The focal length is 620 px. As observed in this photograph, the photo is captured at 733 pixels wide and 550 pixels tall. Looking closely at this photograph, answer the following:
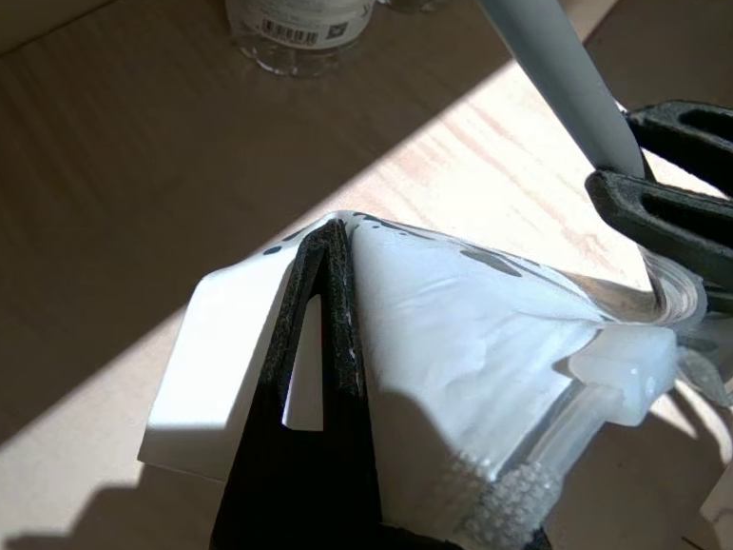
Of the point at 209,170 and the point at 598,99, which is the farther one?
the point at 209,170

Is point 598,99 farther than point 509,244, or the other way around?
point 509,244

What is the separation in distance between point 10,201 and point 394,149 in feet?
0.57

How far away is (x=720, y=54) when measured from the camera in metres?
1.57

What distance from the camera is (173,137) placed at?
0.886 feet

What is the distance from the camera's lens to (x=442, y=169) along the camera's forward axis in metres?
0.30

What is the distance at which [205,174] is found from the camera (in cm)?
26.8

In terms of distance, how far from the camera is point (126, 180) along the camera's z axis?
25.6cm

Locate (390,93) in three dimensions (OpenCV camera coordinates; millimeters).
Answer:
(11, -91, 314)

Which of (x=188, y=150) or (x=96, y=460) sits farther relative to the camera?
(x=188, y=150)

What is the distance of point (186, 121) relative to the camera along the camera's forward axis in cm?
27.5

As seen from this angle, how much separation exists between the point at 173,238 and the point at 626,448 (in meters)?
0.21

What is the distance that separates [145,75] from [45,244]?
0.10 m

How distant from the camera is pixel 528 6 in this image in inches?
3.86

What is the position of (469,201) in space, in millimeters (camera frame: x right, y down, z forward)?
(48, -35, 301)

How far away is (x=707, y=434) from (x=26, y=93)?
1.101 ft

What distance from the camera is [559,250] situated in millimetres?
304
